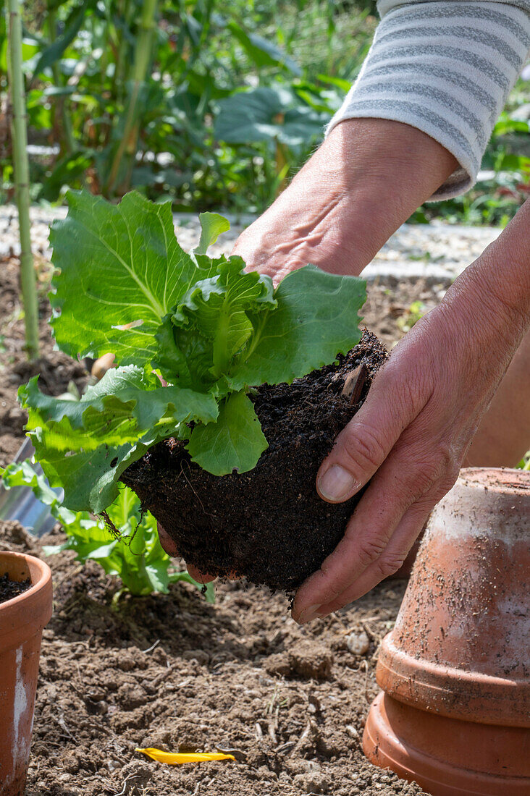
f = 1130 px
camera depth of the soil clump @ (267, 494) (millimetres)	472
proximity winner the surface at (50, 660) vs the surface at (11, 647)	surface at (11, 647)
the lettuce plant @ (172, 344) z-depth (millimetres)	464
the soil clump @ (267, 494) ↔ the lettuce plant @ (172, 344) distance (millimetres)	73
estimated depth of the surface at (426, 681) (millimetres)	520
